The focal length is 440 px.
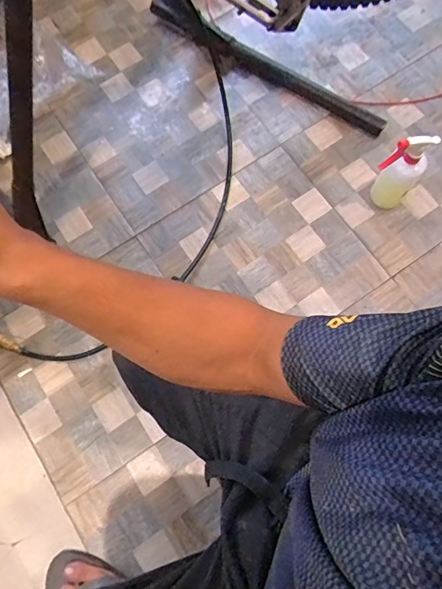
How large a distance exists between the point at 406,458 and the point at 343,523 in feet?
0.188

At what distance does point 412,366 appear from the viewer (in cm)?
27.9

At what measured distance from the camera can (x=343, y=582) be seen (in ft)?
0.774

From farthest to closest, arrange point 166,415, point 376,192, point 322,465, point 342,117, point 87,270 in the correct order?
point 342,117, point 376,192, point 166,415, point 322,465, point 87,270

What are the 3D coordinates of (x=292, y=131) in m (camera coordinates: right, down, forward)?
(0.172, -0.393, 1.056)

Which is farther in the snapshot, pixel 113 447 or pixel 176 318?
pixel 113 447

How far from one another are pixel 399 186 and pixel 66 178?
29.55 inches

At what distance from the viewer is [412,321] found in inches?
12.03

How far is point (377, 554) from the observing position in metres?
0.224

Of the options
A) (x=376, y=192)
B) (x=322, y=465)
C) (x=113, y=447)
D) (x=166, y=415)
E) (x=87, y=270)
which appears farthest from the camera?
(x=376, y=192)

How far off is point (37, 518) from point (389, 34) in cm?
140.0

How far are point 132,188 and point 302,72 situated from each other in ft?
1.701

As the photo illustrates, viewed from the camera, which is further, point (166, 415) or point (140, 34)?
point (140, 34)

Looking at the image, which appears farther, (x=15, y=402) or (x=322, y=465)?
(x=15, y=402)

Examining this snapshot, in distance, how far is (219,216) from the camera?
1002 mm

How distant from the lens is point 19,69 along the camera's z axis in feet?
2.323

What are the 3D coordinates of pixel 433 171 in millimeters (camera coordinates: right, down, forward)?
(487, -282, 1009)

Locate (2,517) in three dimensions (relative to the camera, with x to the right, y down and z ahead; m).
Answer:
(-0.419, 0.427, 0.856)

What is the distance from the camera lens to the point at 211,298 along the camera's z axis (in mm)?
360

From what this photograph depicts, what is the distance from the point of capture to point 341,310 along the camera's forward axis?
36.70 inches

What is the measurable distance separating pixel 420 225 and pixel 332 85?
41.1cm

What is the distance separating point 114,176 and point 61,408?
20.81 inches

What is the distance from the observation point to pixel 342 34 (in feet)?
3.748
